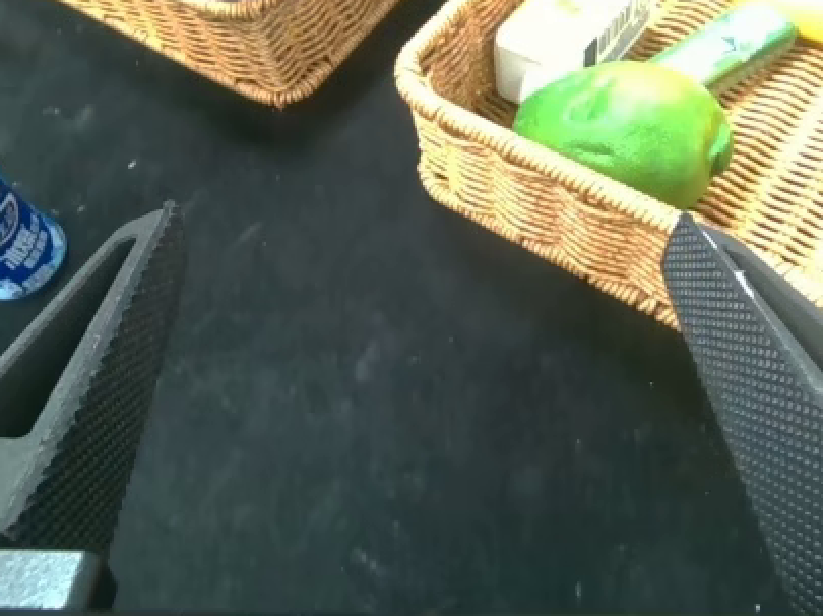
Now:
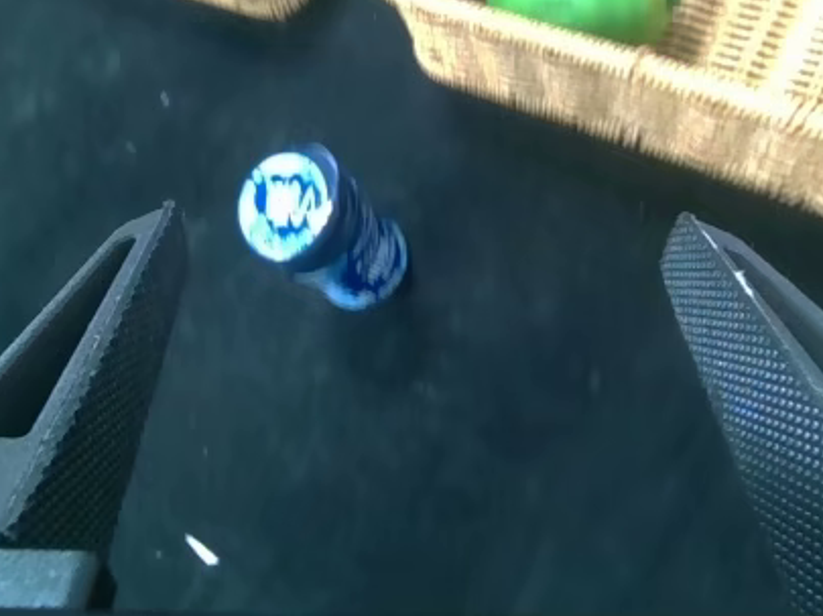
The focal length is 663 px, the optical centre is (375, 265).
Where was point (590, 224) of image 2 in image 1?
[594, 395]
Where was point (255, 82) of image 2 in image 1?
[237, 168]
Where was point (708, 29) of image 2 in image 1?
[740, 204]
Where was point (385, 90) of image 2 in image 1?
[380, 204]
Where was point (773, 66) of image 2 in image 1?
[808, 255]
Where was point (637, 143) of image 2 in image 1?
[655, 312]
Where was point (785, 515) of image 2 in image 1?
on the gripper
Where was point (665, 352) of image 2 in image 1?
[674, 569]
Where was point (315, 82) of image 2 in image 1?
[305, 181]
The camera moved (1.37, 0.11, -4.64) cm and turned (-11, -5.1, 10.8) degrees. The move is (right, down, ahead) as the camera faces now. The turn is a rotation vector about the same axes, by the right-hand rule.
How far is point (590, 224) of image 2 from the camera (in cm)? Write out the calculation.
In image 1: (594, 395)
Lens distortion: small
With the camera's turn undone = (594, 395) rotated by (11, 5.1, -10.8) degrees = (667, 219)
Disparity in x = 667 − 590 = 77 px
Pixels from centre = 667 − 375 = 292 px
Depth = (focal length × move right − pixels from centre × move ahead) ÷ disparity = (663 × 1.37 − 292 × (-4.64)) ÷ 77 = (908.31 − (-1354.88)) ÷ 77 = 2263.19 ÷ 77 = 29.4 cm
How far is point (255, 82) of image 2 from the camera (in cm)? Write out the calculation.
In image 1: (237, 168)
Lens distortion: small
With the camera's turn undone = (237, 168) rotated by (11, 5.1, -10.8) degrees = (264, 59)
Disparity in y = 59 − 82 = -23 px
Pixels from centre = 59 − 265 = -206 px
Depth = (focal length × move down − pixels from centre × move ahead) ÷ disparity = (663 × 0.11 − (-206) × (-4.64)) ÷ (-23) = (72.93 − 955.84) ÷ (-23) = -882.91 ÷ (-23) = 38.4 cm
